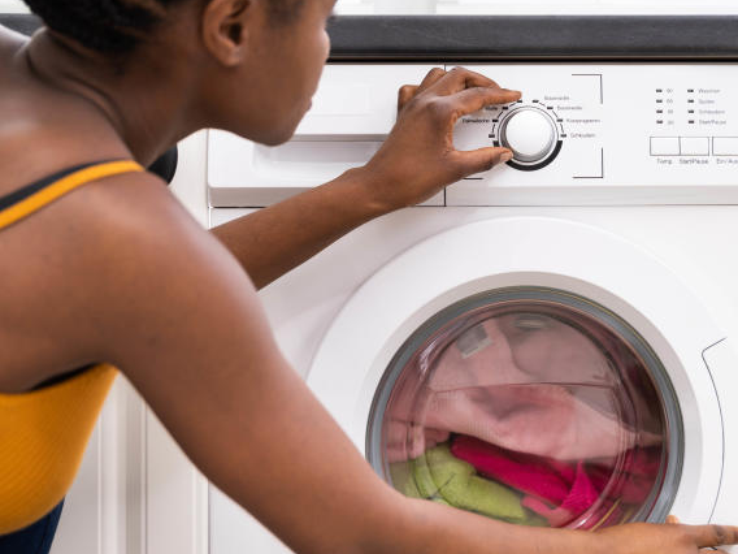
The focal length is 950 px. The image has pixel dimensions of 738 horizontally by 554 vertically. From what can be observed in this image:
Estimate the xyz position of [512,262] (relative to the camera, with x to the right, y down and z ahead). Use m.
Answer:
(0.13, -0.01, 0.89)

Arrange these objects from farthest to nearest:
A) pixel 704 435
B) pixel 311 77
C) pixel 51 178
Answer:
pixel 704 435 > pixel 311 77 > pixel 51 178

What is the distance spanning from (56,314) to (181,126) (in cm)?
18

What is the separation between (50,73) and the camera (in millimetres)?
607

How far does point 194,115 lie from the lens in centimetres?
65

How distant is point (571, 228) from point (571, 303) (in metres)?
0.08

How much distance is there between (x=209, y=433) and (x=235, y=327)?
0.07 metres

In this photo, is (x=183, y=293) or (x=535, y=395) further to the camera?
(x=535, y=395)

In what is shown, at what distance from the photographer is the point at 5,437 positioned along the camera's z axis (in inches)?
23.7

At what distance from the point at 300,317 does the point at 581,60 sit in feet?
1.20

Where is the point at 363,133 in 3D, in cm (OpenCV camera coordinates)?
(-1, -14, 91)

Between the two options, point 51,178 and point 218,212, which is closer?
point 51,178

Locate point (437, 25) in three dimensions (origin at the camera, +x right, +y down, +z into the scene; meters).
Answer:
(0.06, -0.23, 0.89)

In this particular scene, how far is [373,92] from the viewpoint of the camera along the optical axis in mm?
906

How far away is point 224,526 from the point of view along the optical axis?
3.06ft

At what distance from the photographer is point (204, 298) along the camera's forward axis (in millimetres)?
538

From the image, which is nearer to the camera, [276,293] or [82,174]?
[82,174]

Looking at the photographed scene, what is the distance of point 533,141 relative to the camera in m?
0.88

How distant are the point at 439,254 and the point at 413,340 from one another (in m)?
0.10

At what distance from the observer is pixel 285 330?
92 centimetres

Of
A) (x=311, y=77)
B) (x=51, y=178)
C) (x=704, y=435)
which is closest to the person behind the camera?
(x=51, y=178)

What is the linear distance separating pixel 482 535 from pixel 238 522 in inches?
13.5

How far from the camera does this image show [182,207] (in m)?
0.57
